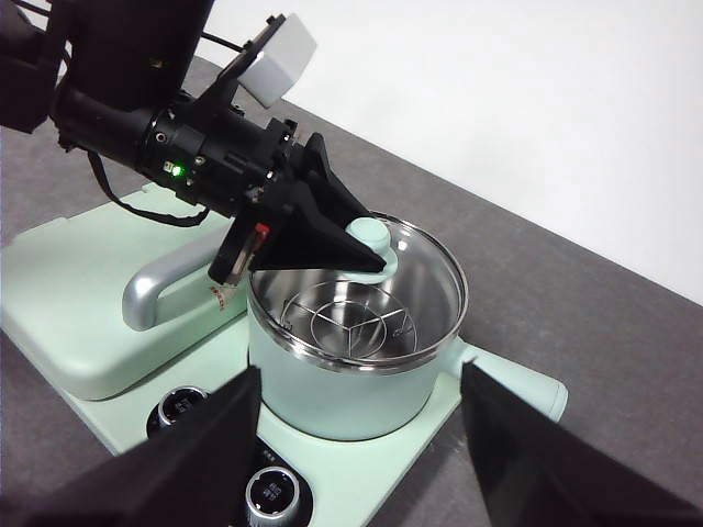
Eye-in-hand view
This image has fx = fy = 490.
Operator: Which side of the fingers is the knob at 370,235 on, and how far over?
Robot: Right by 0.6 cm
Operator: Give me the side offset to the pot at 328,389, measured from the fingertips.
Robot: Left by 2.1 cm
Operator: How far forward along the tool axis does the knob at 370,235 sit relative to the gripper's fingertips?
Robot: 20.4 cm
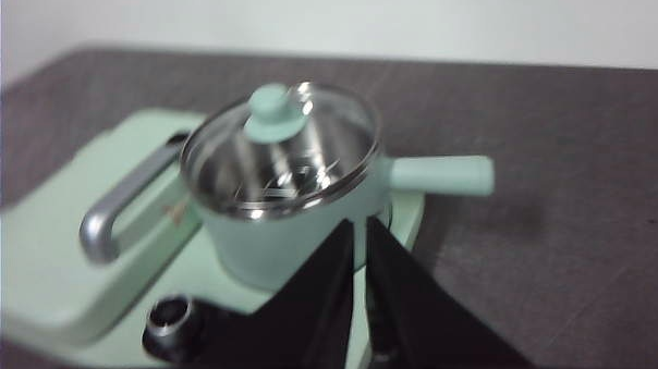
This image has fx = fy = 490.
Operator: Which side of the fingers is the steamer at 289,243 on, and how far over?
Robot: Left by 4.8 cm
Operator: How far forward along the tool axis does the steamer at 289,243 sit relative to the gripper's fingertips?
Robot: 18.1 cm
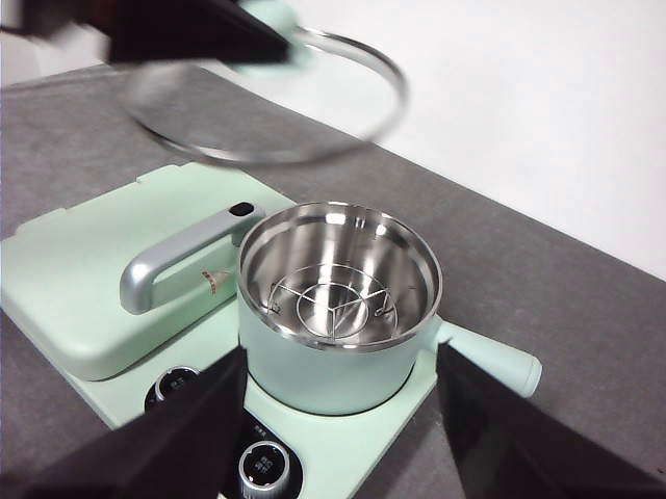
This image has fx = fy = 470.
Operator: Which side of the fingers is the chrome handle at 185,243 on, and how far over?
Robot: Left by 12.3 cm
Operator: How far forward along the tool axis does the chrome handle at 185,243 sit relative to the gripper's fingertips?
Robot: 24.2 cm
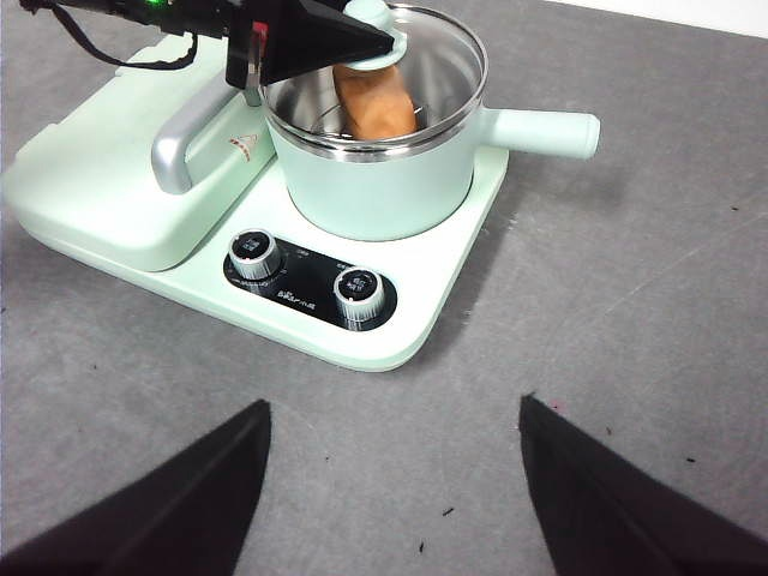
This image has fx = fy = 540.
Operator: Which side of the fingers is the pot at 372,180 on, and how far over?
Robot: Left by 1.4 cm
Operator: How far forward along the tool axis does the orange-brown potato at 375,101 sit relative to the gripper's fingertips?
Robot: 29.3 cm
